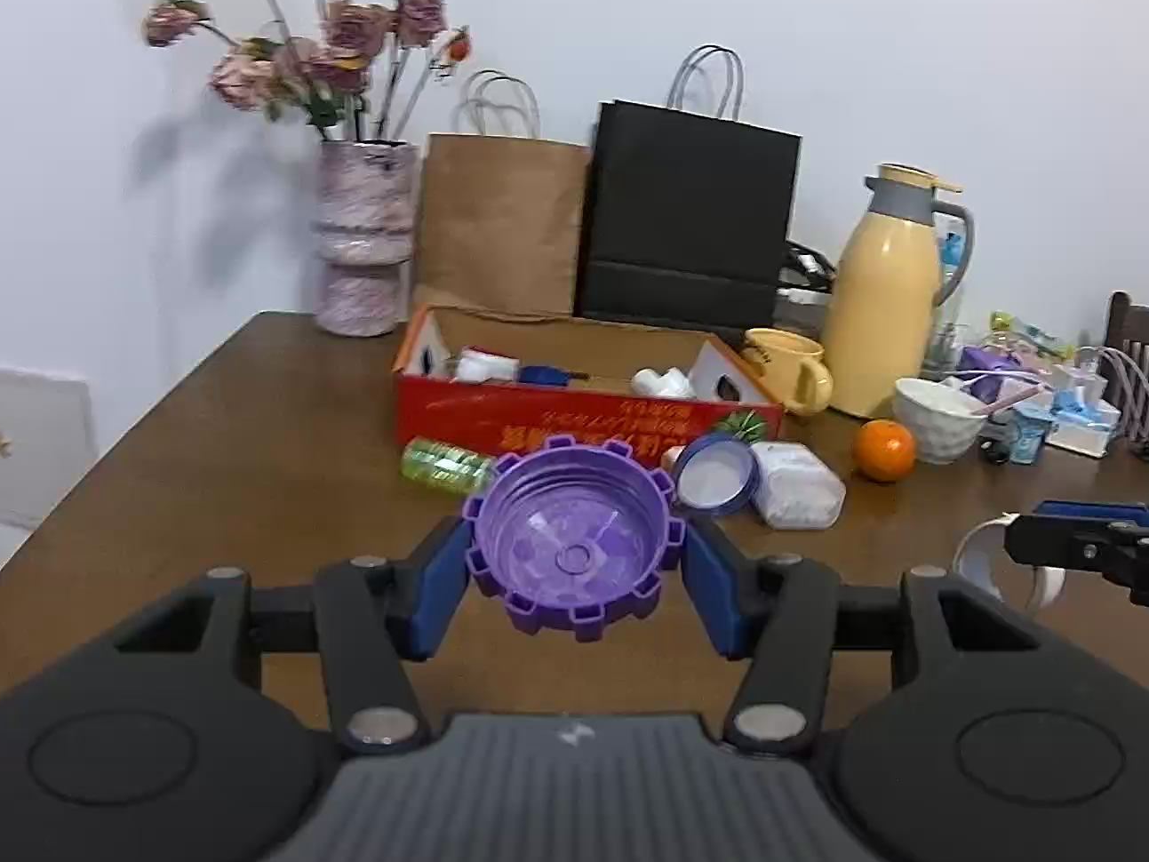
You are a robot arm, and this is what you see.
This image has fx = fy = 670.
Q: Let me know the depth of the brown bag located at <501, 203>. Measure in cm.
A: It's 82.4 cm away.
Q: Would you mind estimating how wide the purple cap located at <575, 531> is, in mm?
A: Around 46 mm across.
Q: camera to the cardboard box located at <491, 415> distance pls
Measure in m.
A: Close to 0.530 m.
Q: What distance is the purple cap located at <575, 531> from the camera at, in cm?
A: I'd say 15.3 cm.
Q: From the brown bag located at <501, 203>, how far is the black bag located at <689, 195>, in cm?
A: The distance is about 23.7 cm.
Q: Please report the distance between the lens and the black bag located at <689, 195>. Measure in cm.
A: 80.2 cm from the camera.
